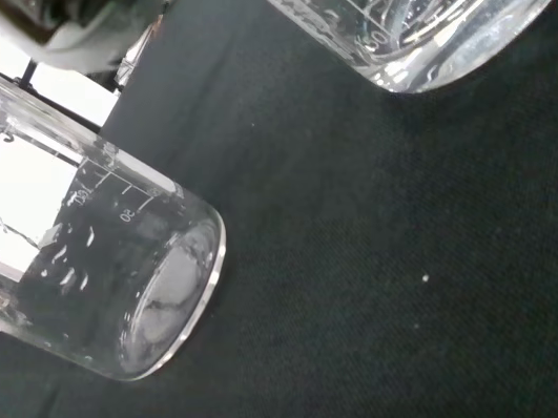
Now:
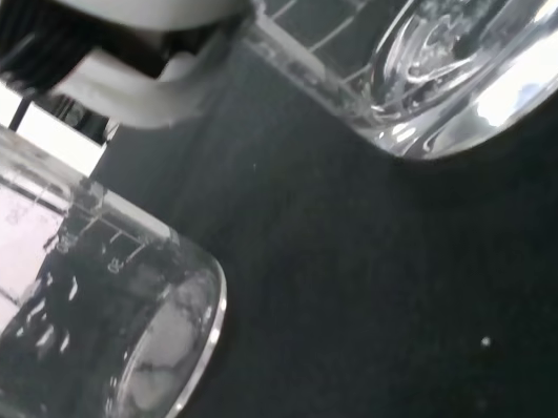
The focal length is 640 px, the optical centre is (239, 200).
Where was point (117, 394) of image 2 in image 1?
[130, 327]
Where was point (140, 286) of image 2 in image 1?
[148, 234]
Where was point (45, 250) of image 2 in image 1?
[65, 203]
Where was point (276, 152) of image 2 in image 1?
[273, 112]
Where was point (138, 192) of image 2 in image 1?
[149, 146]
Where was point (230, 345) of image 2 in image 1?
[226, 285]
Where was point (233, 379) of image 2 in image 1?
[229, 314]
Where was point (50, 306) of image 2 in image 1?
[70, 251]
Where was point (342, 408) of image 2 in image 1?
[314, 334]
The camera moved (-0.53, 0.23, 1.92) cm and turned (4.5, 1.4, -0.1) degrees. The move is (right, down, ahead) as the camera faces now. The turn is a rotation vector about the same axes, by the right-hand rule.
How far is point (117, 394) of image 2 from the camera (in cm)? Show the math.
In image 1: (130, 327)
Lens distortion: small
With the camera's turn undone = (130, 327) rotated by (-4.5, -1.4, 0.1) degrees = (111, 381)
Disparity in y = 381 - 394 = -13 px
Pixels from centre = 381 - 200 = 181 px
Depth = (focal length * move down - pixels from centre * move ahead) / disparity = (640 * 0.23 - 181 * 1.92) / (-13) = (147.2 - 347.52) / (-13) = -200.32 / (-13) = 15.4 cm
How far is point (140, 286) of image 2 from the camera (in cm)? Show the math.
In image 1: (148, 234)
Lens distortion: small
With the camera's turn undone = (148, 234) rotated by (-4.5, -1.4, 0.1) degrees = (131, 285)
Disparity in x = 131 - 140 = -9 px, too small to triangulate
Depth: about 15.8 cm
